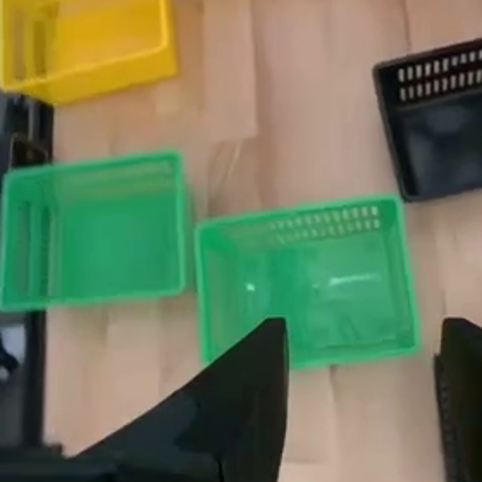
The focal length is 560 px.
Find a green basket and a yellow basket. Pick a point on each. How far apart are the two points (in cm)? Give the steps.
Green basket: pixel (95, 214), depth ~ 48.5 cm
Yellow basket: pixel (85, 9), depth ~ 53.2 cm
Gap across the image ~ 20.2 cm
Depth gap = 53.2 - 48.5 = 4.7 cm
Straight-line distance = sqrt(gap across the image**2 + depth gap**2) = sqrt(20.2**2 + 4.7**2) = 20.7 cm
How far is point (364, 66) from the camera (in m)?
0.480
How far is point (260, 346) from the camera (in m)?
0.090
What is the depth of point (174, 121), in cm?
49.7
